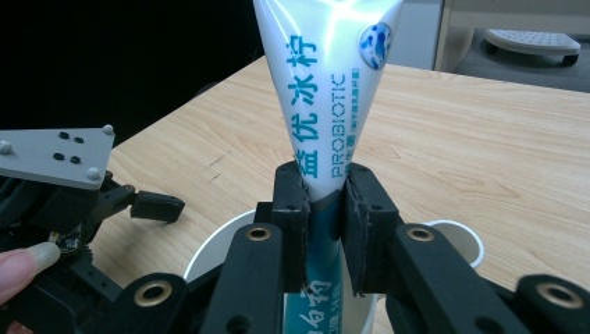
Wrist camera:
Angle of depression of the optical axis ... 41°
